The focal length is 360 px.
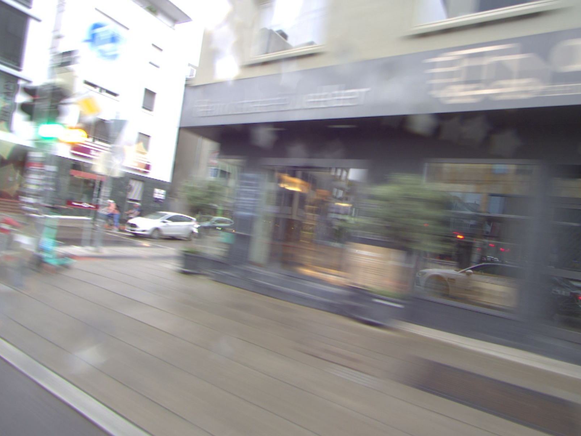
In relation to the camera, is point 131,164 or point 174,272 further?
point 131,164

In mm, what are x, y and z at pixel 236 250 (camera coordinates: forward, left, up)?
(8669, 1313, -746)

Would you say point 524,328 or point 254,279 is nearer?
point 524,328

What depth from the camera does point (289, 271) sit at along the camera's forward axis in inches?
345

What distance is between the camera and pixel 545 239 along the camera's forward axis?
17.1ft

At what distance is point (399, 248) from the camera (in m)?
5.74

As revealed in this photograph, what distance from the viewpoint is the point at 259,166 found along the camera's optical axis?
8544mm

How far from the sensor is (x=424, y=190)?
18.8 feet

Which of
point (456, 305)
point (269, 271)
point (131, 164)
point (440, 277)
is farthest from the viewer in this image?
point (131, 164)

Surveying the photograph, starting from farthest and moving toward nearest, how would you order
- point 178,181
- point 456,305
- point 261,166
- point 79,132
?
1. point 178,181
2. point 79,132
3. point 261,166
4. point 456,305

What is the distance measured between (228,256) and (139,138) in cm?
2184

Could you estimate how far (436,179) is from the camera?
6.36 metres

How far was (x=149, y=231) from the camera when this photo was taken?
1829cm

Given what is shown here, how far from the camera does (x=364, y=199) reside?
6.90m

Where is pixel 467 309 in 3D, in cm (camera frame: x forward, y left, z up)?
(570, -286, -142)

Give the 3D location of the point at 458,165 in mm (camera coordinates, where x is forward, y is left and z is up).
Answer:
(6143, -2896, 862)

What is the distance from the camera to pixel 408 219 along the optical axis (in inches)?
220

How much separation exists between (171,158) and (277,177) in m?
21.5

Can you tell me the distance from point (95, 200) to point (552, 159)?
77.4ft

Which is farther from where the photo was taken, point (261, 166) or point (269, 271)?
point (261, 166)

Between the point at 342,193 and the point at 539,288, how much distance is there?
10520 mm

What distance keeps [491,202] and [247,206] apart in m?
6.03

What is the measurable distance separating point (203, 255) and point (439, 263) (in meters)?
5.34
